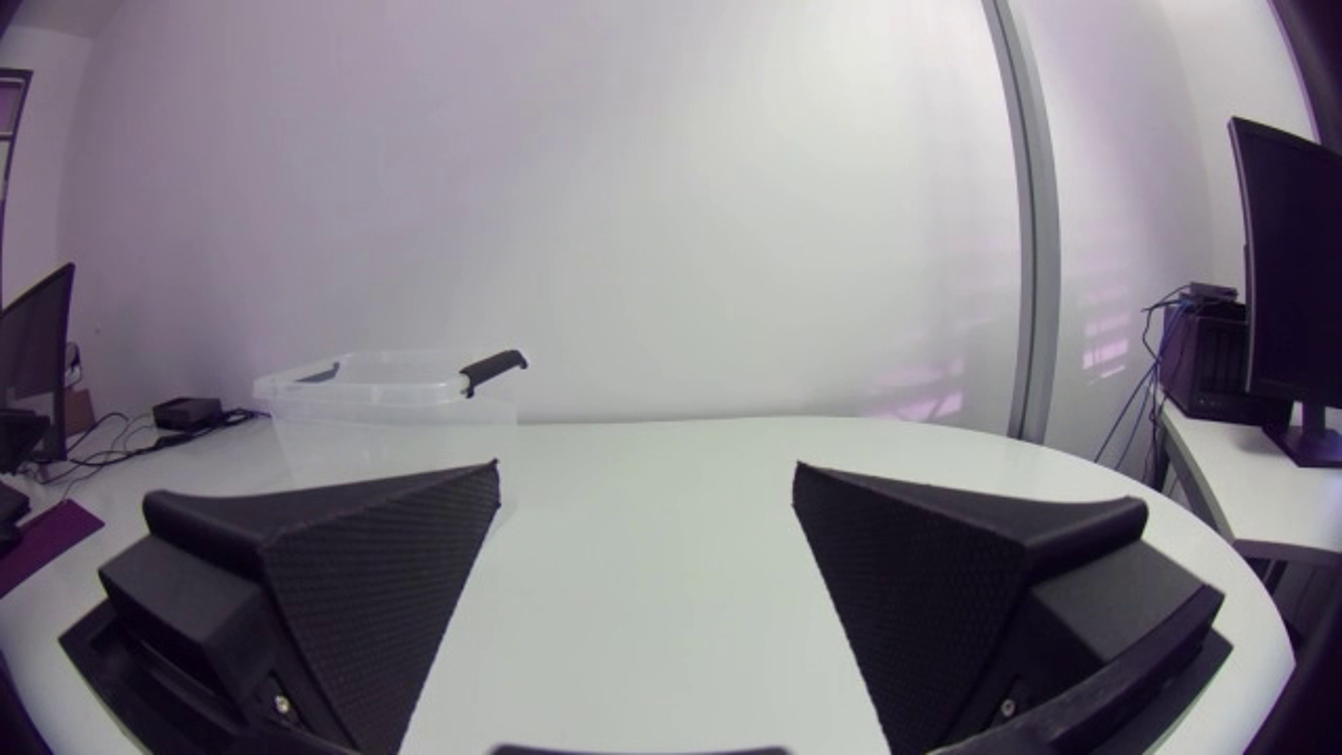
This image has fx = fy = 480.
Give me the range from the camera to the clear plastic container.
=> ~14.4 inches.
